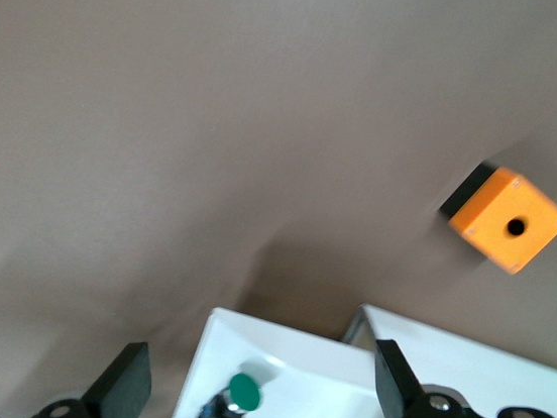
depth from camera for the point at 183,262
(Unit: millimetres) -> Its depth is about 446 millimetres.
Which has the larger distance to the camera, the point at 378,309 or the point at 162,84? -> Probably the point at 378,309.
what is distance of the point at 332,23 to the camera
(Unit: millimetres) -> That's 360 millimetres.
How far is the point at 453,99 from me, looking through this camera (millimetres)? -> 385 millimetres or so.
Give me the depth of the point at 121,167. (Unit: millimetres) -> About 407 millimetres.
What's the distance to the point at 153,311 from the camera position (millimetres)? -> The camera is 467 millimetres from the point at 153,311.
